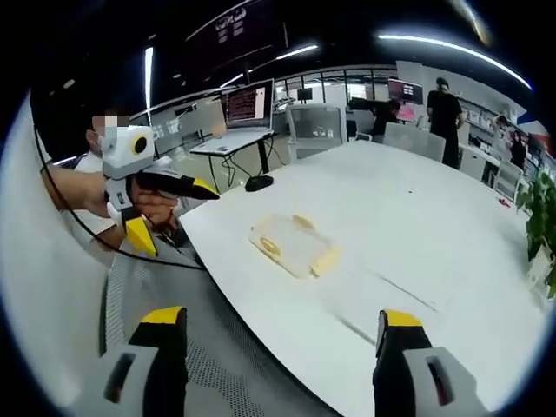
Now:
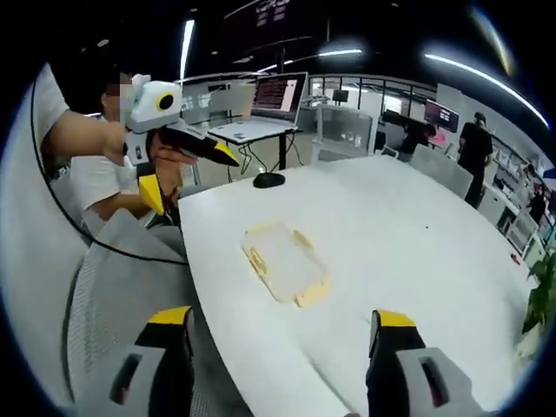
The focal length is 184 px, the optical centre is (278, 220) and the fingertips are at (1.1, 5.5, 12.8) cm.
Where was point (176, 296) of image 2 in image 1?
[203, 297]
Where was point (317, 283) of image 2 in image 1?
[325, 255]
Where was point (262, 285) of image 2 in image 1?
[278, 267]
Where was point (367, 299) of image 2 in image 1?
[374, 259]
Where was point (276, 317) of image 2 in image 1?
[297, 291]
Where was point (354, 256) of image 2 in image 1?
[353, 227]
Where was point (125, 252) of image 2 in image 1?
[148, 258]
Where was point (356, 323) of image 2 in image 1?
[370, 280]
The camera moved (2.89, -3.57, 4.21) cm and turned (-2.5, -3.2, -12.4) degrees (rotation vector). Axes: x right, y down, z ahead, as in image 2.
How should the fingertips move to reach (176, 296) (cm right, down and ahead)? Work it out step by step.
In image 1: (203, 297)
Lens distortion: too large to triangulate
Estimated depth ≈ 25.9 cm
Right of the camera ≈ -17.4 cm
Down from the camera ≈ 13.1 cm
Offset = (right, down, depth) − fingertips = (-17.4, 13.1, 25.9) − (1.1, 5.5, 12.8) = (-18.5, 7.6, 13.1) cm
Is that point where the fingertips would close? no
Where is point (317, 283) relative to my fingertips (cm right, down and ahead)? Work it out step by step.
In image 1: (325, 255)
Lens distortion: too large to triangulate
Estimated depth ≈ 29.4 cm
Right of the camera ≈ 6.6 cm
Down from the camera ≈ 10.8 cm
Offset = (right, down, depth) − fingertips = (6.6, 10.8, 29.4) − (1.1, 5.5, 12.8) = (5.5, 5.3, 16.6) cm
Is that point where the fingertips would close? no
